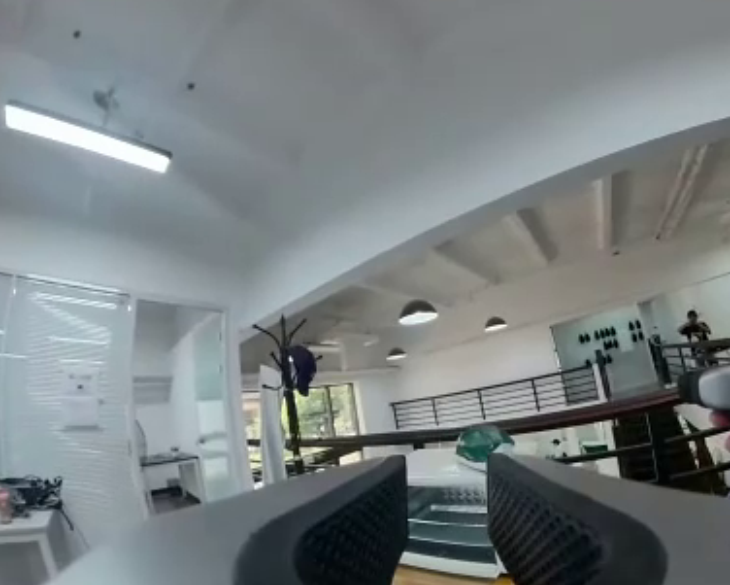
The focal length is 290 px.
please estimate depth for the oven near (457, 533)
0.61 metres

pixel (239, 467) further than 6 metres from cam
nope

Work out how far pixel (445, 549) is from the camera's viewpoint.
0.59 metres

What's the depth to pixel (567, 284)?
5.09 metres

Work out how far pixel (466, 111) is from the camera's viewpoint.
1.63 metres

